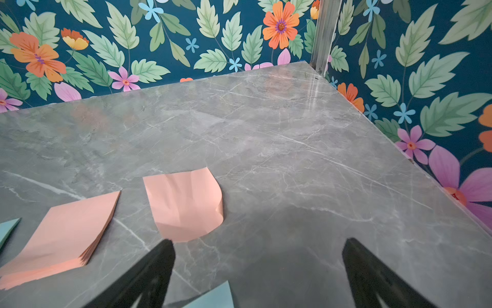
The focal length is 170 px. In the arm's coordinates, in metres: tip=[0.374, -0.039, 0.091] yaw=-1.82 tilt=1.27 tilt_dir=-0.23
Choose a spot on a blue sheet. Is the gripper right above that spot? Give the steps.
Blue sheet: at (213, 295)
Where the gripper would land: (260, 282)
Gap right in the image ~ -0.040 m
Gap up in the image ~ -0.008 m
Image right, in the arm's axes = (cos(yaw), sin(yaw)) = (cos(-1.82), sin(-1.82)) = (-0.247, -0.969)
Image up, in the arm's axes = (-sin(yaw), cos(yaw)) = (0.969, -0.247)
Move = gap right * image right + gap up * image up = -0.040 * (-0.247, -0.969) + (-0.008) * (0.969, -0.247) = (0.002, 0.041) m
Goal = tip + move = (0.374, -0.039) + (0.002, 0.041) = (0.376, 0.002) m
Length of the move = sqrt(0.002**2 + 0.041**2) = 0.041 m
Lined up (within 0.02 m)? 0.041 >= 0.02, so no
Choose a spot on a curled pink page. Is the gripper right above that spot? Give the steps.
Curled pink page: at (186, 205)
Where the gripper would land: (260, 282)
Gap right in the image ~ -0.076 m
Gap up in the image ~ 0.060 m
Image right, in the arm's axes = (cos(yaw), sin(yaw)) = (cos(-1.82), sin(-1.82)) = (-0.247, -0.969)
Image up, in the arm's axes = (-sin(yaw), cos(yaw)) = (0.969, -0.247)
Move = gap right * image right + gap up * image up = -0.076 * (-0.247, -0.969) + 0.060 * (0.969, -0.247) = (0.077, 0.059) m
Goal = tip + move = (0.374, -0.039) + (0.077, 0.059) = (0.451, 0.020) m
Length of the move = sqrt(0.077**2 + 0.059**2) = 0.097 m
Lined up (within 0.02 m)? 0.097 >= 0.02, so no
